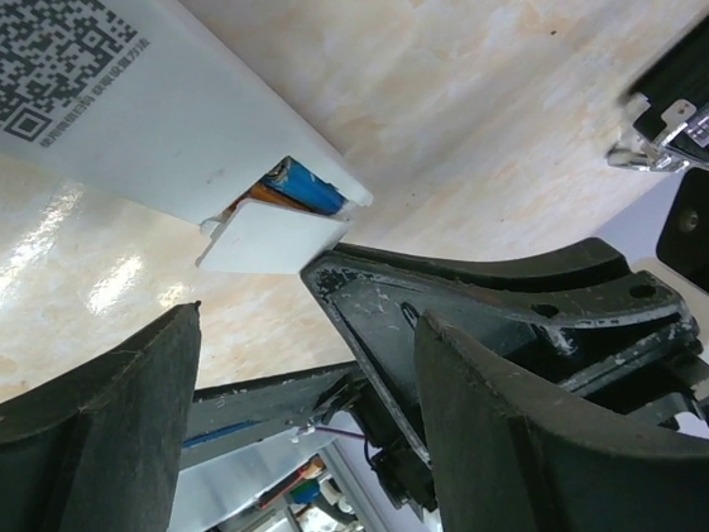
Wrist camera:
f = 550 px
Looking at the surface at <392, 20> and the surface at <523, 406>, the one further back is the surface at <392, 20>.
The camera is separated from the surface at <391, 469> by 56.9cm.
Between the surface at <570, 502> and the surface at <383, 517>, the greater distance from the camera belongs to the surface at <383, 517>.
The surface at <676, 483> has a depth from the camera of 4.9cm.
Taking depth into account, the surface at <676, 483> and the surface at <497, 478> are 4.1cm apart.
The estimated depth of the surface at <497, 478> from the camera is 8.7cm.
